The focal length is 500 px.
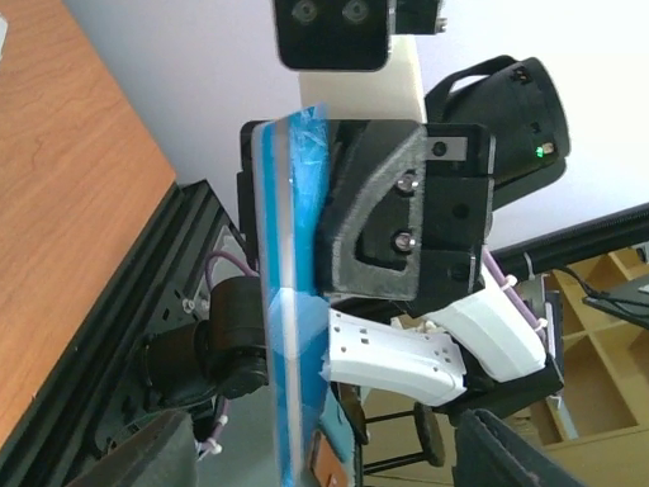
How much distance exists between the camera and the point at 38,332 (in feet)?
1.15

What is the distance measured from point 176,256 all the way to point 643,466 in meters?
3.28

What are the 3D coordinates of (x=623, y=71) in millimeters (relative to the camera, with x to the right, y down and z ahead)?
(335, -193, 563)

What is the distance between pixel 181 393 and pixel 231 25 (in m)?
0.41

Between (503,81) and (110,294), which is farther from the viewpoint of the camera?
(110,294)

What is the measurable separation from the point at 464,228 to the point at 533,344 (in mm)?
283

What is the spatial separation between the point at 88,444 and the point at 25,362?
76 millimetres

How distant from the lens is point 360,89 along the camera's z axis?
196mm

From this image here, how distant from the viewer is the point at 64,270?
0.40 meters

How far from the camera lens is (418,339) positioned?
0.48 meters

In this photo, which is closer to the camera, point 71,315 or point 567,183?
point 71,315

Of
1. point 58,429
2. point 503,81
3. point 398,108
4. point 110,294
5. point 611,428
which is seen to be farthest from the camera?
point 611,428

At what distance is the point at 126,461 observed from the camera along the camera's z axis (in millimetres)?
69

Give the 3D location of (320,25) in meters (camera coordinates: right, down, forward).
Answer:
(-0.002, -0.076, 0.177)

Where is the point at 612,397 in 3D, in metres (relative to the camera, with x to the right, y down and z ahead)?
(1.976, 1.055, 3.364)

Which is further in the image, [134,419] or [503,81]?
[134,419]

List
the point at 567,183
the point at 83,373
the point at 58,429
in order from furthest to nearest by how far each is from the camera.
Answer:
1. the point at 567,183
2. the point at 83,373
3. the point at 58,429

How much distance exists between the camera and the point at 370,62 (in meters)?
0.18

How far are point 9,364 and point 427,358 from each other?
340mm

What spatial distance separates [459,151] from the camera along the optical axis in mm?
194

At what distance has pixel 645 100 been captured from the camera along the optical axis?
22.87 inches

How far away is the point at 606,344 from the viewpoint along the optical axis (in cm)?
362.7

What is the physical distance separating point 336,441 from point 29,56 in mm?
643
